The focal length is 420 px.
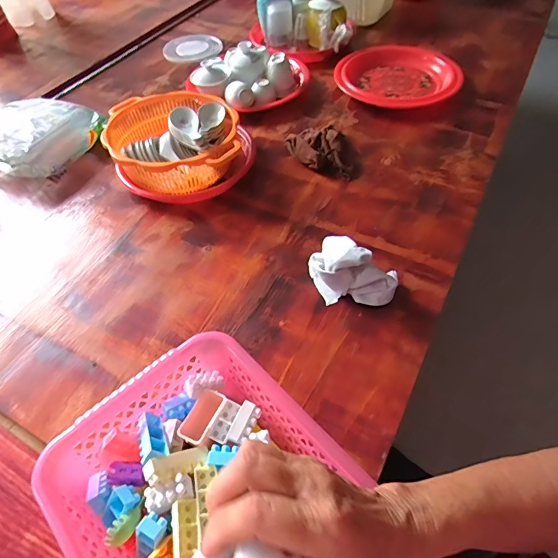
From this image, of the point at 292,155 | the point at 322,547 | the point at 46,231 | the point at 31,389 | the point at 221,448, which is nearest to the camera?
the point at 322,547

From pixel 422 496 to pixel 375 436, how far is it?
17.0cm

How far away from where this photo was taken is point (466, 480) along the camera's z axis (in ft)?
0.974

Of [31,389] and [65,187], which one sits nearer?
[31,389]

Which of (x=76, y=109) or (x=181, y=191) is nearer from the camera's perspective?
(x=181, y=191)

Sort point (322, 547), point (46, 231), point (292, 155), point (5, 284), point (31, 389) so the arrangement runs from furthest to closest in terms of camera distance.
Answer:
point (292, 155) → point (46, 231) → point (5, 284) → point (31, 389) → point (322, 547)

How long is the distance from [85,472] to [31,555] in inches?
3.39

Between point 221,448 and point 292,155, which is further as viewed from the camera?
point 292,155

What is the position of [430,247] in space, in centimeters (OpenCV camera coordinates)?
(22.3, -4.5, 61.3)

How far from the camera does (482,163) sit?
71.6 centimetres

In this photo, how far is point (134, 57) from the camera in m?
1.057

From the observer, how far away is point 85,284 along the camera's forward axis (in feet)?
1.936

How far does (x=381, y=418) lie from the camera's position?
0.457 m

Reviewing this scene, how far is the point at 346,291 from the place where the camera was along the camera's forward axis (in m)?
0.545

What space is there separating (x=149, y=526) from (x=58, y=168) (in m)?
0.624

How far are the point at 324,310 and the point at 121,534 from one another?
32.7cm

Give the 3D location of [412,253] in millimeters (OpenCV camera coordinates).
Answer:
(189, -35, 592)

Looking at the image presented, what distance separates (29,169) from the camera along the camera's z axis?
0.711 meters

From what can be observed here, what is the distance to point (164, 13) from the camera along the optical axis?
1.152 m

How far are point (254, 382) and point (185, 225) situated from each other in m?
0.324

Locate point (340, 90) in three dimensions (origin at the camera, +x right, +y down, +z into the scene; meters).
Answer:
(0.125, -0.385, 0.855)

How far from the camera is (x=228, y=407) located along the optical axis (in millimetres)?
428

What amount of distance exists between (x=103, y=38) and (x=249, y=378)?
102.1 centimetres
